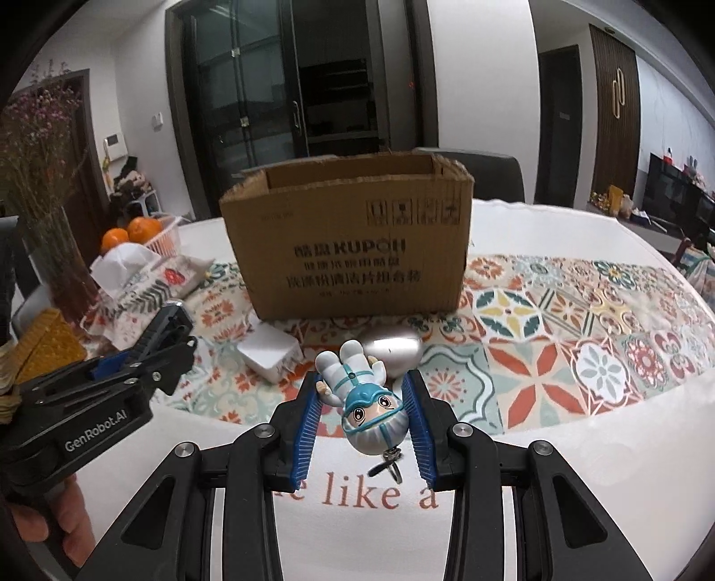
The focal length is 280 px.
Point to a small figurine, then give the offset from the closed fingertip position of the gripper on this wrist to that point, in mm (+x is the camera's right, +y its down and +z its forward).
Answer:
[364, 393], offset (0, -4, -29)

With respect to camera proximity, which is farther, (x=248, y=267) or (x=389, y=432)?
(x=248, y=267)

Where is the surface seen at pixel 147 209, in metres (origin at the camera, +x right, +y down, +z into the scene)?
(-1.455, -0.666, 1.362)

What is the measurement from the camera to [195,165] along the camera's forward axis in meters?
1.374

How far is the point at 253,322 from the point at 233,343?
1.48 inches

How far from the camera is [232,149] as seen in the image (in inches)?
53.74

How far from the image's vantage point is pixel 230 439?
7.57 inches

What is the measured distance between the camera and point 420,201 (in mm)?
211

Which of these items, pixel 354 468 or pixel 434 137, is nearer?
pixel 354 468

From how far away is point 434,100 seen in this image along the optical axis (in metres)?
1.041

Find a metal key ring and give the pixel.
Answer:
(393, 466)

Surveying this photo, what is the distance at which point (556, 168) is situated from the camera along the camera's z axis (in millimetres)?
2275

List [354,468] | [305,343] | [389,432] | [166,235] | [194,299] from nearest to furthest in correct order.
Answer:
[389,432] → [354,468] → [305,343] → [194,299] → [166,235]

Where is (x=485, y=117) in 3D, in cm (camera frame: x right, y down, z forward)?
(63.4, -97.1, 105.1)

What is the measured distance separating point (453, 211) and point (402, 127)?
4.863 feet

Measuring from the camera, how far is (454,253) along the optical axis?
0.241m

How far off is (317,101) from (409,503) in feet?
11.834

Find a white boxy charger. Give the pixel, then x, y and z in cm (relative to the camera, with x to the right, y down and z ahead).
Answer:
(268, 353), at (-8.4, 4.2, 23.9)

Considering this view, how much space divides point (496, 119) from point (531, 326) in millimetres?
1362

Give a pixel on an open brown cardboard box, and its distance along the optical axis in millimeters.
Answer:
(349, 250), 245 millimeters

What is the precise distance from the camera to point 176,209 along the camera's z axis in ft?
4.948

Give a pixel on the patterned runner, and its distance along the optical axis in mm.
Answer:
(536,339), 247 mm
